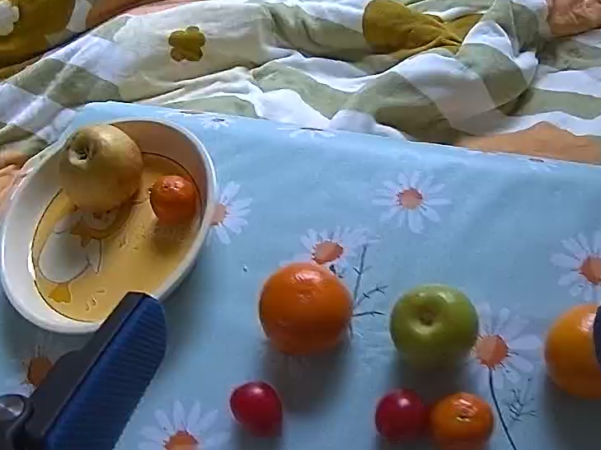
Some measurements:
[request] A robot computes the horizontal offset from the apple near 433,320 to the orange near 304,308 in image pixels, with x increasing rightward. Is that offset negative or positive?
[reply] negative
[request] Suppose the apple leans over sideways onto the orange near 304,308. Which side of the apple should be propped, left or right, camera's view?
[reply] left
